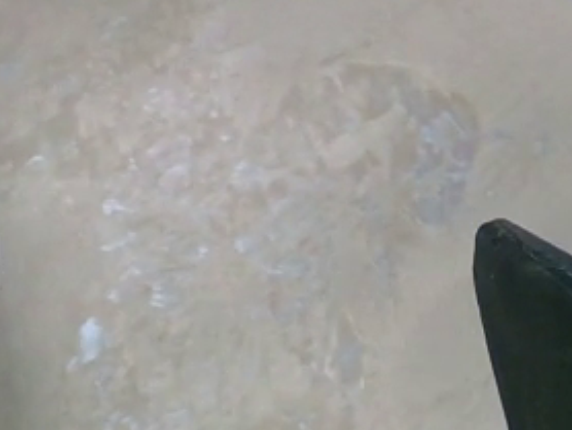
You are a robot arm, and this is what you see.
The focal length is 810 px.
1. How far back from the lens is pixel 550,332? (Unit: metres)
Approximately 0.118 metres.
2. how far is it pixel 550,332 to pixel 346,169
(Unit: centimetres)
Roughly 21.3 centimetres in a straight line.
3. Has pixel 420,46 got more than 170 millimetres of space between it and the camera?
Yes.
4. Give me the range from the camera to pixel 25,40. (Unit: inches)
13.1 inches or so.
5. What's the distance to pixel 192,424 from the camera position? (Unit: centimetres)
Around 30.4 centimetres.
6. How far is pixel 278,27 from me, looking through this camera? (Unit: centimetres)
It's roughly 33.9 centimetres from the lens.
